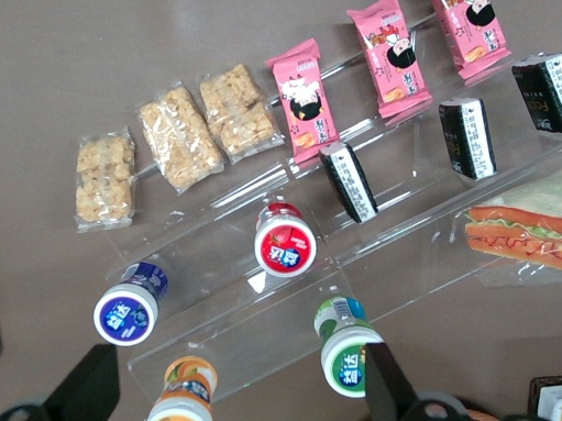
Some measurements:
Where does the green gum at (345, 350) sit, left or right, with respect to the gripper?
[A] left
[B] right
[B] right
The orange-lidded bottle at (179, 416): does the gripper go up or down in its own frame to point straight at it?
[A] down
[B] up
[A] down
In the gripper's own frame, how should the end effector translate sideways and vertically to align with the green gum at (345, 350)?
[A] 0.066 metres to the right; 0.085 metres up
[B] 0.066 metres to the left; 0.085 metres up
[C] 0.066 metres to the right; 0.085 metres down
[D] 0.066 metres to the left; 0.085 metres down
[C] 0.066 metres to the right; 0.085 metres down
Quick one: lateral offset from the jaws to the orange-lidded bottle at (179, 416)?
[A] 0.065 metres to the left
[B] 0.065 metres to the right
[A] 0.065 metres to the left
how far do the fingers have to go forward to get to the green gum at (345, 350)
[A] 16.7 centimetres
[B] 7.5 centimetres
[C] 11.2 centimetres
[A] 16.7 centimetres
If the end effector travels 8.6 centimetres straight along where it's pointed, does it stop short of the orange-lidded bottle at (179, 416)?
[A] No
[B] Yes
[B] Yes
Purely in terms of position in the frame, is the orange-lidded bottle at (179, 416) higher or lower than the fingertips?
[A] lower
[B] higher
[A] lower
